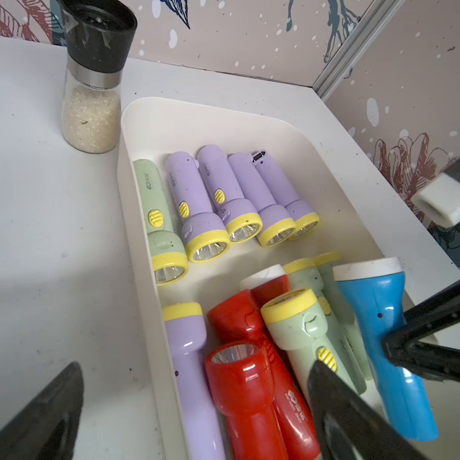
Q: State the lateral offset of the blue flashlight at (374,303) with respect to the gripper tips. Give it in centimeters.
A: 13.2 centimeters right, approximately.
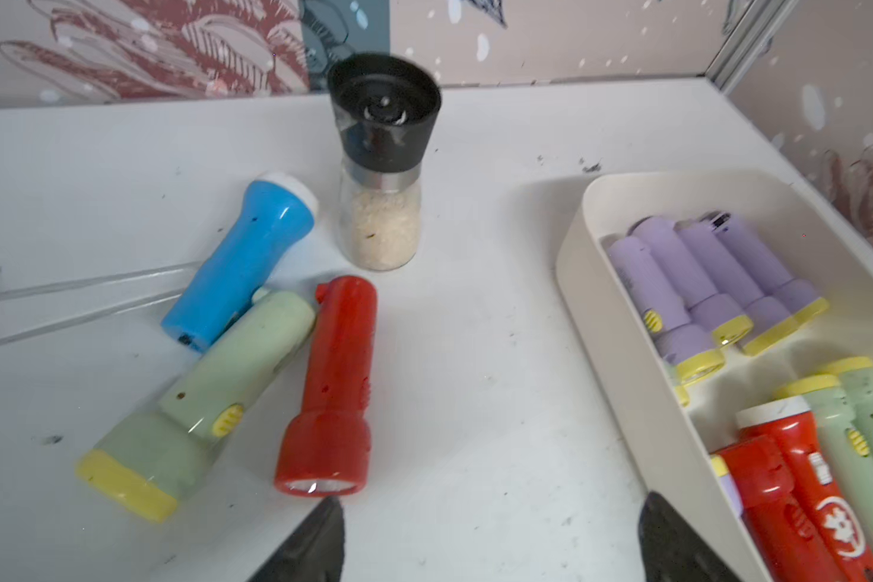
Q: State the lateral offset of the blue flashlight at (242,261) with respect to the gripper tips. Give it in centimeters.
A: 15.2 centimeters left, approximately.
